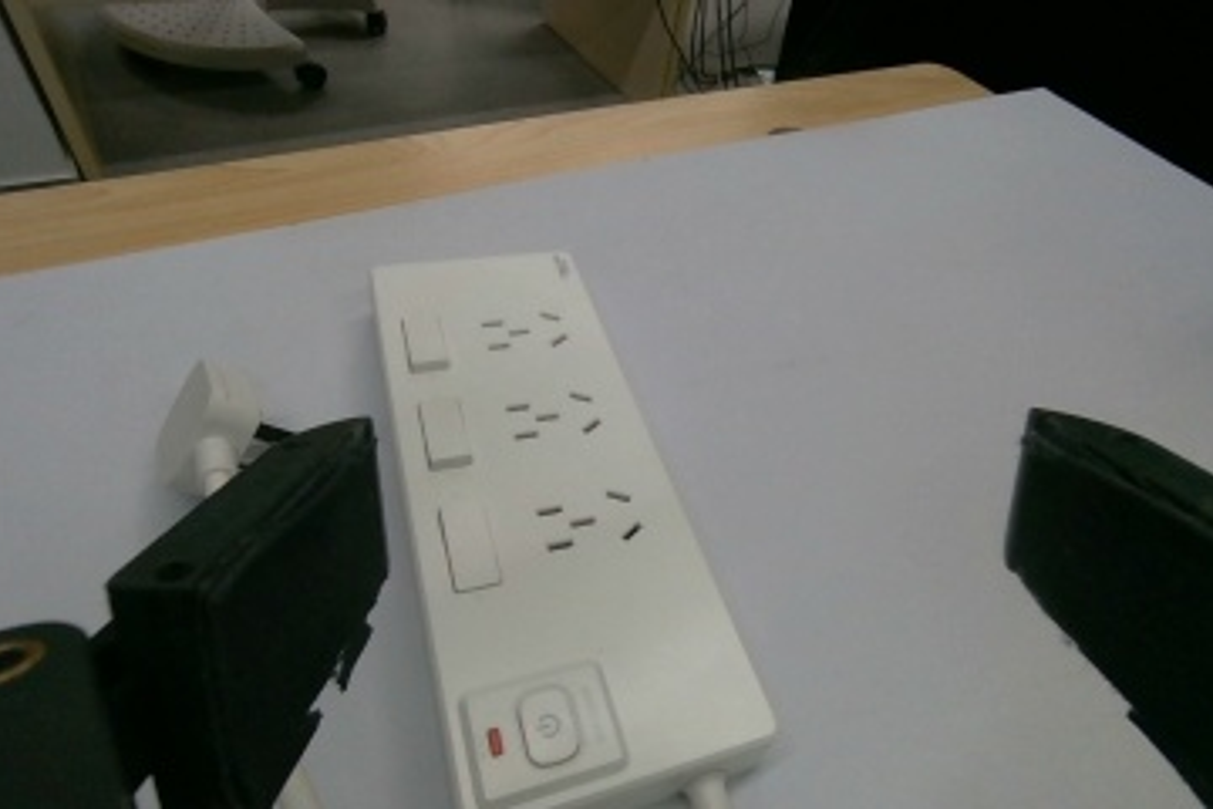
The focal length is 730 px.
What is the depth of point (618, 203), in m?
0.397
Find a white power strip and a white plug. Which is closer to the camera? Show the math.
White power strip: at (598, 682), depth ≈ 19.5 cm
White plug: at (217, 416), depth ≈ 22.1 cm
Comparison: 19.5 < 22.1
Closer: white power strip
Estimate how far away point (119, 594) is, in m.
0.059
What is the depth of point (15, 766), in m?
0.049
